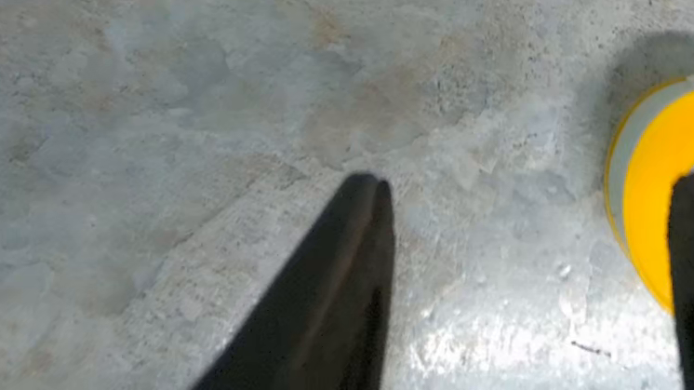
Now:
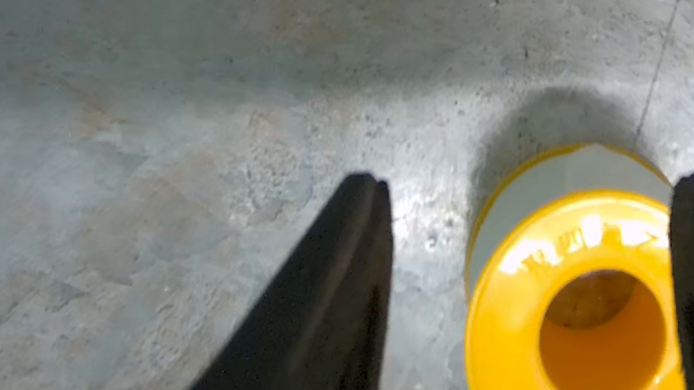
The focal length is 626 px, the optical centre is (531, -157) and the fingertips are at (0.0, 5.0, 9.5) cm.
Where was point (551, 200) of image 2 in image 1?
[672, 119]
